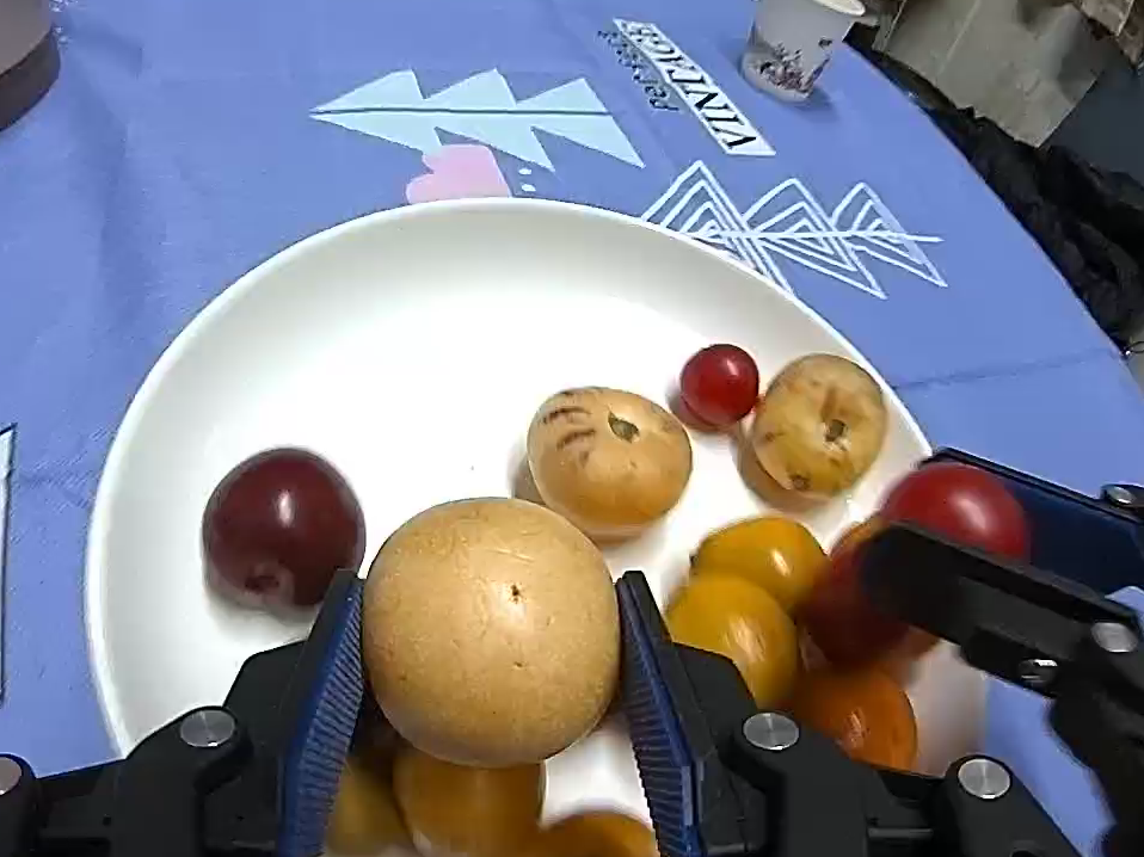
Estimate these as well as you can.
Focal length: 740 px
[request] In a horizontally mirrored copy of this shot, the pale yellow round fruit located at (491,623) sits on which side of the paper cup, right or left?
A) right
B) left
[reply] A)
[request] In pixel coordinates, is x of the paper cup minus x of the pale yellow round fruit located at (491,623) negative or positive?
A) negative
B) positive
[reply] B)
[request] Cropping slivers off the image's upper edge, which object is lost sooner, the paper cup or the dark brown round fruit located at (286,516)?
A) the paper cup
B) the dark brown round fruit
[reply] A)
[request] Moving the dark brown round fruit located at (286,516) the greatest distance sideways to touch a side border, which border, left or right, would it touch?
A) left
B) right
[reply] B)
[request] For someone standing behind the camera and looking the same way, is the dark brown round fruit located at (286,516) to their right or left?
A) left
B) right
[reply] A)
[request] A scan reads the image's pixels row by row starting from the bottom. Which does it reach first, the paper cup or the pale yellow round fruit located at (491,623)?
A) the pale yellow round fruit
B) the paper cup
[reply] A)
